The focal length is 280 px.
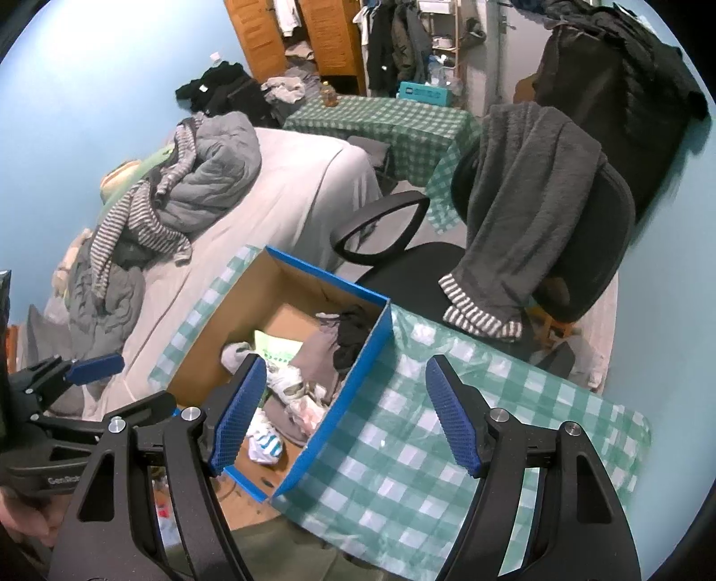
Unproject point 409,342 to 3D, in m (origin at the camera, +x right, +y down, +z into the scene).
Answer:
(0.099, 0.083, 0.421)

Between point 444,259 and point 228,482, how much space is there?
125.4 centimetres

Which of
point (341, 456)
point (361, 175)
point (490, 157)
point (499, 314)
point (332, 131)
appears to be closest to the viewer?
point (341, 456)

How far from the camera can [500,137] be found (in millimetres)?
447

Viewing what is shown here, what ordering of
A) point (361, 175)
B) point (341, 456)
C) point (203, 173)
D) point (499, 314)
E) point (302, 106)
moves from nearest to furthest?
point (341, 456)
point (499, 314)
point (203, 173)
point (361, 175)
point (302, 106)

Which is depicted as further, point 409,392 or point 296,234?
point 296,234

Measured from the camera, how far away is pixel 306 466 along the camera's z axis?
0.335 metres

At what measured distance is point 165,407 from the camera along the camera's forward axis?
0.128 meters

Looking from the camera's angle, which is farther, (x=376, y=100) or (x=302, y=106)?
(x=302, y=106)

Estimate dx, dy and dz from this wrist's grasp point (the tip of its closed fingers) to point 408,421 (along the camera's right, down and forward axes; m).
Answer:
(0.089, 0.156, 0.233)

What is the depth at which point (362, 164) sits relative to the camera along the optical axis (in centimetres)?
116.9

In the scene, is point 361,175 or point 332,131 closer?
point 361,175

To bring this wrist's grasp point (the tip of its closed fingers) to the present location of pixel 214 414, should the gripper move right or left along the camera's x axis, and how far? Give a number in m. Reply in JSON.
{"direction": "left", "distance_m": 0.046}

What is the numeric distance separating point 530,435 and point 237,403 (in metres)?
0.106

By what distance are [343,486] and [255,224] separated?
0.905 metres

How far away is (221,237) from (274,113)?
4.361 ft

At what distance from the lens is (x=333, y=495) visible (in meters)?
0.323

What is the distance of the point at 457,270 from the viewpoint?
2.296 ft

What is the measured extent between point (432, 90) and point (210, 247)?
5.539 feet

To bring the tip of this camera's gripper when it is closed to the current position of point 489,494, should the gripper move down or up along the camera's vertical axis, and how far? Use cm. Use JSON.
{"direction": "down", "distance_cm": 1.6}

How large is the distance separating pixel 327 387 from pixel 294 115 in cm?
186.5

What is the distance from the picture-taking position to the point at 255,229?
0.965 metres

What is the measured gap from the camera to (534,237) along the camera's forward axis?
479 mm

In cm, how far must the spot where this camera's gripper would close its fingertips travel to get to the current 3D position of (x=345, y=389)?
20.0

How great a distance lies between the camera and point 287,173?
3.622ft

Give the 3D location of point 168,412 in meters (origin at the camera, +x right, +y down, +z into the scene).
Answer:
(-0.106, 0.073, 0.127)

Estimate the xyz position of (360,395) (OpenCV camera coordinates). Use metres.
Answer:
(0.021, 0.160, 0.395)
